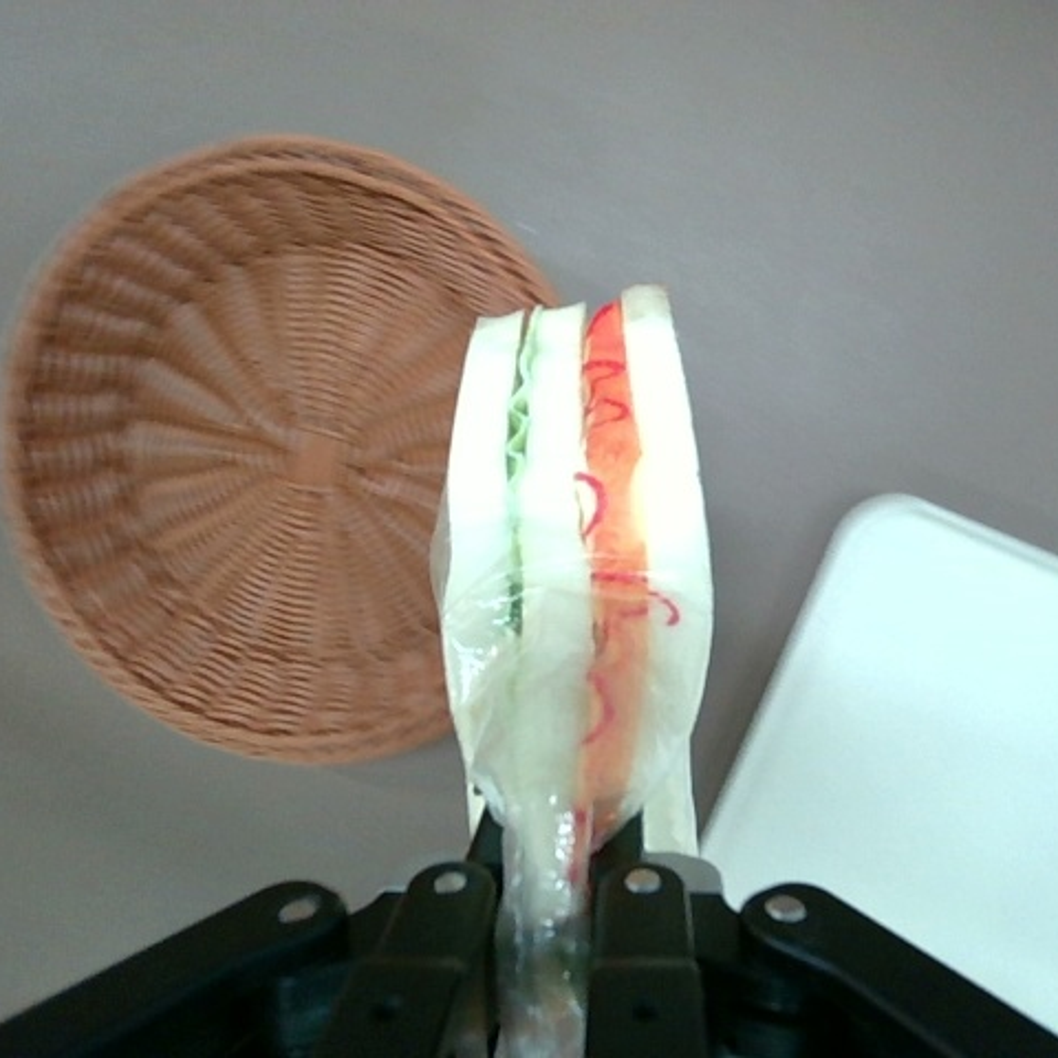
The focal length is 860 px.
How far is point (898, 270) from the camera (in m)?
0.433
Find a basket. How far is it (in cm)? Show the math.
Position in the image: (236, 441)
Opposite edges: (181, 727), (326, 143)
Size in the image = √((326 - 181)² + (727 - 143)²) = 602 px
Real size ≈ 28.5 cm
Distance from the camera = focal length · real size / size in the image = 860 · 28.5 / 602 = 40.7 cm
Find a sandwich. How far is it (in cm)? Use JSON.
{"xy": [576, 598], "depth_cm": 15.0}
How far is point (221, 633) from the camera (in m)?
0.455
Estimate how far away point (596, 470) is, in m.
0.160
